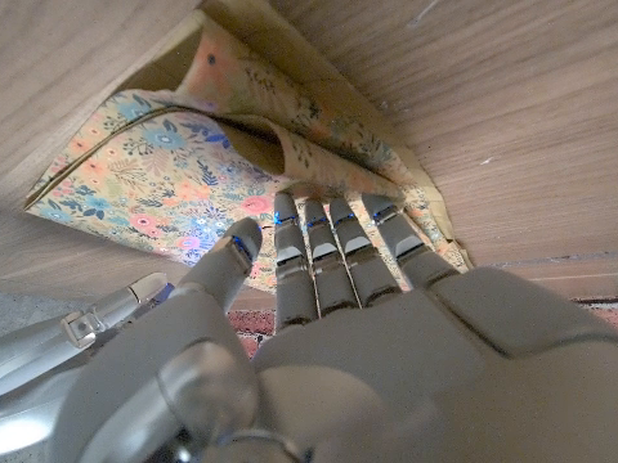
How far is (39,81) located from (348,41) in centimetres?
10.8

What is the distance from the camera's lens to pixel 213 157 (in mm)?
119

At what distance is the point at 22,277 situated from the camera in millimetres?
340

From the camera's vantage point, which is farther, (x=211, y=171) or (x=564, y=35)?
(x=211, y=171)

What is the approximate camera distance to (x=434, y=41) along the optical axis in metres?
0.086

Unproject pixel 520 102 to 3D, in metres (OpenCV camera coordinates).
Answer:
(0.073, -0.041, 0.104)

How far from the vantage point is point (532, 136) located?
0.118 m

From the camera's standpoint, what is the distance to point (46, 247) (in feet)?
0.807

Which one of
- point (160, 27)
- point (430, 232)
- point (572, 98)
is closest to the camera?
point (160, 27)

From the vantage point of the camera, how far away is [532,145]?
123 millimetres

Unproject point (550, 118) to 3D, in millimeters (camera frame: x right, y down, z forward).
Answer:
(88, -38, 111)

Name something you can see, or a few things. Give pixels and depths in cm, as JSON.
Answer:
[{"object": "paper", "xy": [197, 142], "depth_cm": 11.1}]

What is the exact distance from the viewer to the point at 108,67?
0.305 ft

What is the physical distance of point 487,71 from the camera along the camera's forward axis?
9.4cm

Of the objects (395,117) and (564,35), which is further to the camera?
(395,117)

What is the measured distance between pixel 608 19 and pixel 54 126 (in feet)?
0.624
